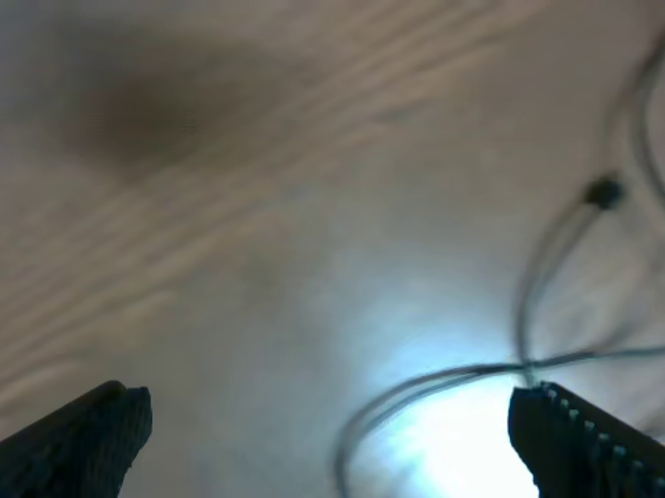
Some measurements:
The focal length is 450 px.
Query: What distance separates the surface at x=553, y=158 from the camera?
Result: roughly 306 mm
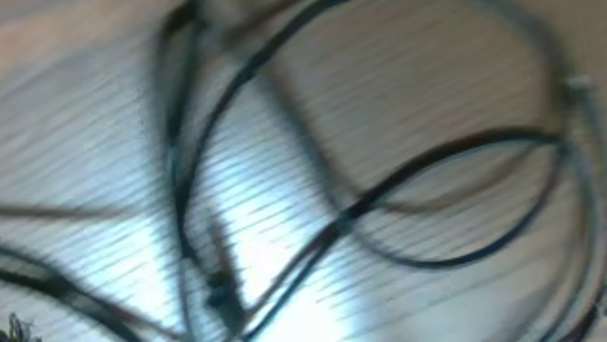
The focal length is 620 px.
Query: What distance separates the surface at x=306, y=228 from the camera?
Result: roughly 254 mm
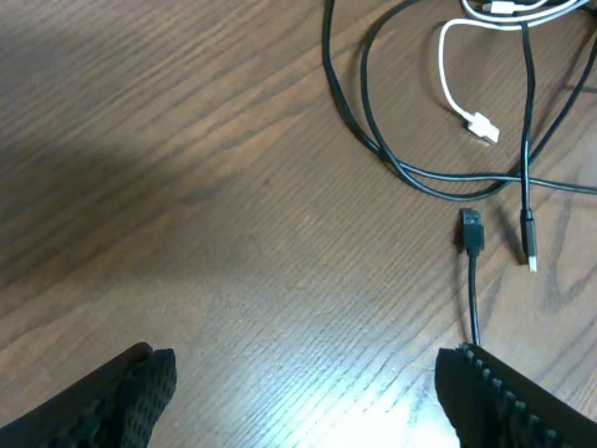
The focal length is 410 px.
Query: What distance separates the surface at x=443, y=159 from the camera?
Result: roughly 298 mm
